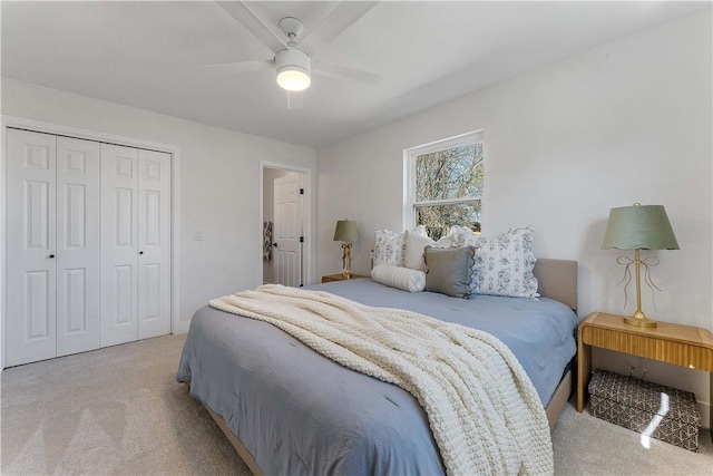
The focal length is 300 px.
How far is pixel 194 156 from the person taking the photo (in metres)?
3.57

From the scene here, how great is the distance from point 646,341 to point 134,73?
4.09m

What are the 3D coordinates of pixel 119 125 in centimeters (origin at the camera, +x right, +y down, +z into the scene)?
(-245, -116, 307)

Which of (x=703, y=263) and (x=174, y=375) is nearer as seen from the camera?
(x=703, y=263)

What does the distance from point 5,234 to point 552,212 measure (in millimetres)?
4592

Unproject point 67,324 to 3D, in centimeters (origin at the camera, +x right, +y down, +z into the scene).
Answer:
(-277, 83, 285)

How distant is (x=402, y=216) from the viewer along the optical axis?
349 cm

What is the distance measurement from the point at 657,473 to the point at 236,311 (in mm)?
2317

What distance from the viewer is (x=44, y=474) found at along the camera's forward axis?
4.68ft

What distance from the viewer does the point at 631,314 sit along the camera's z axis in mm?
2051

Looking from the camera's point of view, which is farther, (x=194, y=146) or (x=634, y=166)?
(x=194, y=146)

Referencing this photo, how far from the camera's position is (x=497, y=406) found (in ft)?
3.59

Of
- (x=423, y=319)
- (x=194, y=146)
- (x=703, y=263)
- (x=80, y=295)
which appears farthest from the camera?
(x=194, y=146)

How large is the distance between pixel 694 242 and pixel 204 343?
3037 mm

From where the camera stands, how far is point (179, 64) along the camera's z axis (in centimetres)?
234

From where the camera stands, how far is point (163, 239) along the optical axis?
3398 millimetres

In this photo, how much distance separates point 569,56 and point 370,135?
215cm

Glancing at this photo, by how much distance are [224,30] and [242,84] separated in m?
0.72

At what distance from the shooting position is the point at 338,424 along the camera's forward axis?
0.85 metres

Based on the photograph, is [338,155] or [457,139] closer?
[457,139]

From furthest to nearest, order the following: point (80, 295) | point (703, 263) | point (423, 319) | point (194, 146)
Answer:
point (194, 146), point (80, 295), point (703, 263), point (423, 319)

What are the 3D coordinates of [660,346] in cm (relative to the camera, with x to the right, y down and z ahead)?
(169, 60, 165)

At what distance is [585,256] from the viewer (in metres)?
2.24
